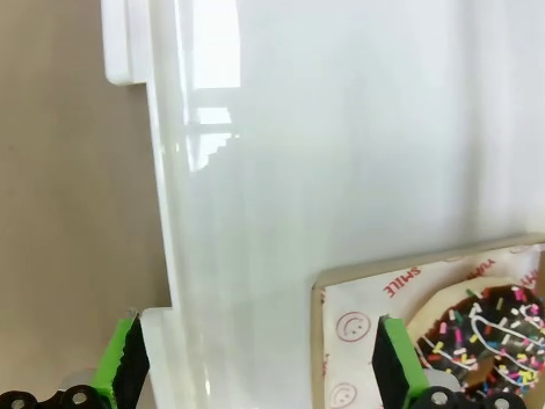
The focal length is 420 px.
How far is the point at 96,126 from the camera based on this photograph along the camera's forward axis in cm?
18.3

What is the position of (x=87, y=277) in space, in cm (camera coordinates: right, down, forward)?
(-9.6, 3.8, 20.1)

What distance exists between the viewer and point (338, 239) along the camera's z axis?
0.199 meters

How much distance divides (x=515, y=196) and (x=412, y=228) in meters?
0.064

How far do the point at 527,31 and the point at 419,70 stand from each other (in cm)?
7.2

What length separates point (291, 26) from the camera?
173 mm

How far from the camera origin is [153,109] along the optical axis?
0.524ft

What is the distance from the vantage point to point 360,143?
18.8 centimetres

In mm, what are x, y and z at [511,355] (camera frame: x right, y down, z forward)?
(122, 75, 179)

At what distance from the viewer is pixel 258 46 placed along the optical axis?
0.572 feet

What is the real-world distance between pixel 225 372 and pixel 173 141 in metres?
0.124

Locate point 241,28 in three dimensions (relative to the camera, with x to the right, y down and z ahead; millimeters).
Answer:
(-12, -77, 172)

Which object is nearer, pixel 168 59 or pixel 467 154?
pixel 168 59

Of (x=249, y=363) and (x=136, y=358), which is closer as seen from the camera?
(x=136, y=358)

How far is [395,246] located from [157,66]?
13.9cm

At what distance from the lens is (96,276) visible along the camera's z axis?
20.1cm

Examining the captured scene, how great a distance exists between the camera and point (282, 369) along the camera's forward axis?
8.46 inches

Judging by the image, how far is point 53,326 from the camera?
20.7cm

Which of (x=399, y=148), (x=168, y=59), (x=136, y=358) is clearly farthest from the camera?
(x=399, y=148)

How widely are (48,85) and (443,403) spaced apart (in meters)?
0.203

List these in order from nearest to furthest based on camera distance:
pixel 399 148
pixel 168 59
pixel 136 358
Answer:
1. pixel 136 358
2. pixel 168 59
3. pixel 399 148

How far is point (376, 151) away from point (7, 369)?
0.251 m

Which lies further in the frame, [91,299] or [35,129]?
[91,299]
